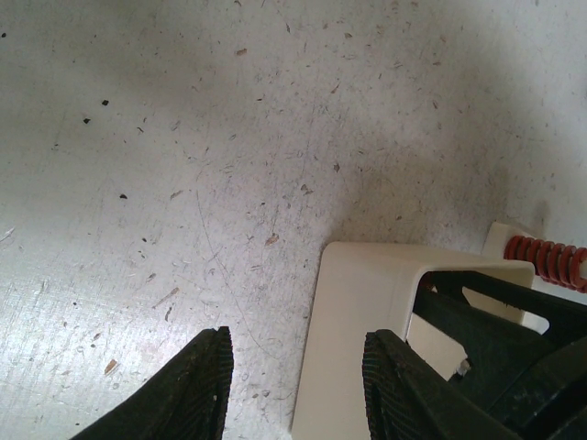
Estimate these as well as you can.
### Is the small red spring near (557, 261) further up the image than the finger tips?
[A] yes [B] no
[A] yes

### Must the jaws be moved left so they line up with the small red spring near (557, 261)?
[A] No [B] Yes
[A] No

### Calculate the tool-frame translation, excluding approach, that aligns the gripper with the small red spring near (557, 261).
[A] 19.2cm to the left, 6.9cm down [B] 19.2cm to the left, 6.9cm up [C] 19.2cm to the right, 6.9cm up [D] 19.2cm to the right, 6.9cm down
[D] 19.2cm to the right, 6.9cm down

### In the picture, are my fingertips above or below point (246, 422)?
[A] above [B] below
[A] above

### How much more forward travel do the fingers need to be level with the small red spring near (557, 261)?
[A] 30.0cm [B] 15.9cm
[B] 15.9cm

